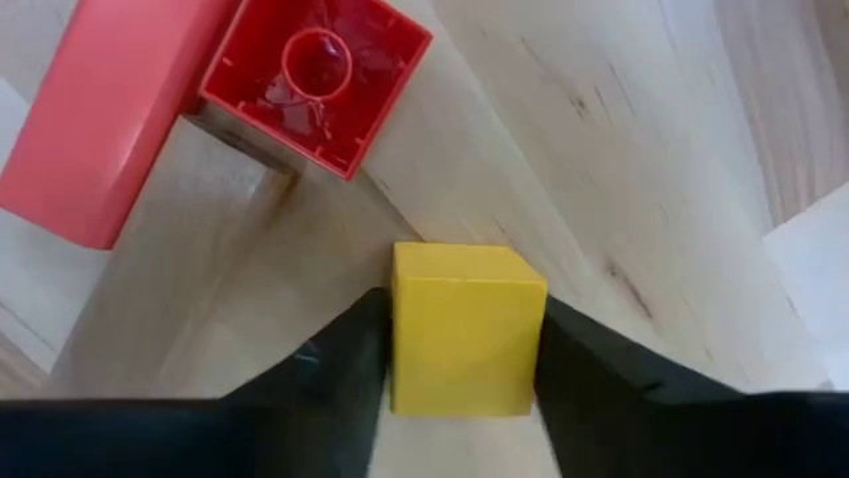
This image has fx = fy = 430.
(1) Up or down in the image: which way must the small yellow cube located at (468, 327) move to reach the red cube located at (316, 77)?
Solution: Up.
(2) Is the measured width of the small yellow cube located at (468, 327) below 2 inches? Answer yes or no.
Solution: Yes.
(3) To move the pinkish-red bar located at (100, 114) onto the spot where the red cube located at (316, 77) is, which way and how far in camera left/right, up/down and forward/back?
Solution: Right 1.7 inches, up 0.2 inches and back 0.2 inches.
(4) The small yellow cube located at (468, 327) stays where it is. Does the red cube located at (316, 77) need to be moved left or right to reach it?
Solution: Right.
